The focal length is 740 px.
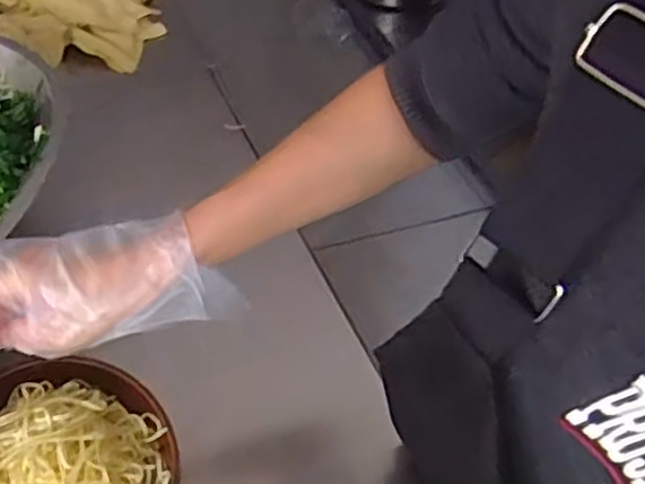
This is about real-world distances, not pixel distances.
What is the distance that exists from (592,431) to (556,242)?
6.1 centimetres

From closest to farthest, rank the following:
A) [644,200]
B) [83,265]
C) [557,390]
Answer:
[644,200] < [557,390] < [83,265]

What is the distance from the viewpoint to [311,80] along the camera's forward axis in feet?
8.464

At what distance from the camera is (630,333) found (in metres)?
0.247

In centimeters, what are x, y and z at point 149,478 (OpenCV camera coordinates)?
(-12.7, 17.5, 52.1)

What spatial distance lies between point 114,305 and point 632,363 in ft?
0.919

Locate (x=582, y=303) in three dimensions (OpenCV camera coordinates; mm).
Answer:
(78, 20, 261)

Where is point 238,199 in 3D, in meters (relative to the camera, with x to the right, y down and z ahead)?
(-0.053, -0.026, 0.453)

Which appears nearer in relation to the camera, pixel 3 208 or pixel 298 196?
pixel 298 196

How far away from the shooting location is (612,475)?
0.257 meters

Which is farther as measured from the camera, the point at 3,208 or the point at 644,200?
the point at 3,208

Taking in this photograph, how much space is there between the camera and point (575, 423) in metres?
0.261

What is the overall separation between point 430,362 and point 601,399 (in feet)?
0.285

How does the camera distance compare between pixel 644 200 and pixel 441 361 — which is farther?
pixel 441 361

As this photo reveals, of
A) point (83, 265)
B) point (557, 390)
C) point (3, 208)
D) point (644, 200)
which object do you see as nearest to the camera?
point (644, 200)

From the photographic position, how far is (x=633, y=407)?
0.251 meters

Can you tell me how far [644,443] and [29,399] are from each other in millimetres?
406

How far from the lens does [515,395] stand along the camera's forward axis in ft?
0.946

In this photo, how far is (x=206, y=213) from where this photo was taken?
1.464 ft

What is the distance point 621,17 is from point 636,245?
0.210ft

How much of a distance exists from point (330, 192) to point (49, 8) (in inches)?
25.16

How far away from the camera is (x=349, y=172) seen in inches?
18.89

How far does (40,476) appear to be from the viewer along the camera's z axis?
46.4 centimetres
